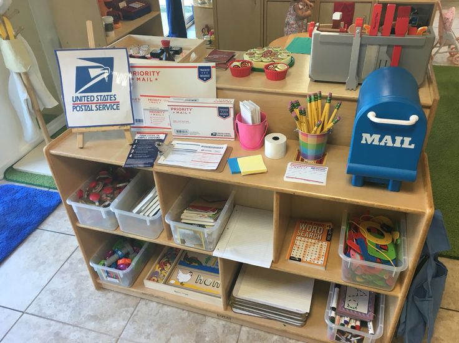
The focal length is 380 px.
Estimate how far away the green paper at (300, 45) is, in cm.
205.5
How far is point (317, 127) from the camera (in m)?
1.321
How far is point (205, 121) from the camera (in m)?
1.491
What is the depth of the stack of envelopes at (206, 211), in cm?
164.4
